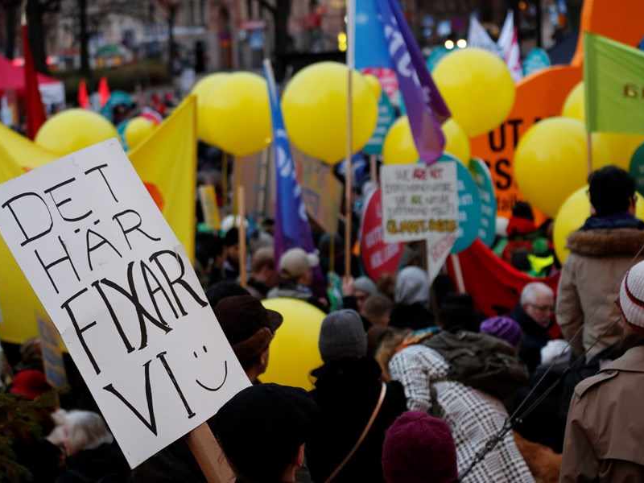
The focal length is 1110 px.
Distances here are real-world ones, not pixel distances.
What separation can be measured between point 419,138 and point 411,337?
350cm

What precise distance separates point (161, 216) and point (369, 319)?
3.20 meters

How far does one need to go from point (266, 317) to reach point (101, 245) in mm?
793

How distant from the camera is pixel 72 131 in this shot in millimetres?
10054

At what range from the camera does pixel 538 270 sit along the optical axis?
8.35 m

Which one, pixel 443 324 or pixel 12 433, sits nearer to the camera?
pixel 12 433

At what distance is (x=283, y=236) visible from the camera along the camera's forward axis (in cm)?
840

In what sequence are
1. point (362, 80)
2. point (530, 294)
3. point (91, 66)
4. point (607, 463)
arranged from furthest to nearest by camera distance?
point (91, 66)
point (362, 80)
point (530, 294)
point (607, 463)

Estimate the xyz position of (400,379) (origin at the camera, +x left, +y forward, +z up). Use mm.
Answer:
(-309, 4359, -543)

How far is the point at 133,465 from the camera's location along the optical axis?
2.78 metres

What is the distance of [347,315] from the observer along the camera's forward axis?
13.5 feet

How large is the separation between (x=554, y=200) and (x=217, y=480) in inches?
249

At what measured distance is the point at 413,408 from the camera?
4.23m

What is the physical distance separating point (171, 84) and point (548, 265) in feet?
142

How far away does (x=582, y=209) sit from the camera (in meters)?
6.90

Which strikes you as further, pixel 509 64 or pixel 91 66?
pixel 91 66

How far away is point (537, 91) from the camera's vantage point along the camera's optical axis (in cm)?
1145

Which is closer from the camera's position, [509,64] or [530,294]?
[530,294]

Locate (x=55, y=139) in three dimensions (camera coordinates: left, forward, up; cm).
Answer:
(242, 1004, 93)

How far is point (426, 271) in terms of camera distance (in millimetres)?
7813

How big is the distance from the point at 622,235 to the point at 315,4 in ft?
217

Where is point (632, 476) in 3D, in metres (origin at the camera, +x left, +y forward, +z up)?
(-0.88, 3.15, -0.67)

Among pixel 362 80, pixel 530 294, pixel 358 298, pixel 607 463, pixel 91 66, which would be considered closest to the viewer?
pixel 607 463
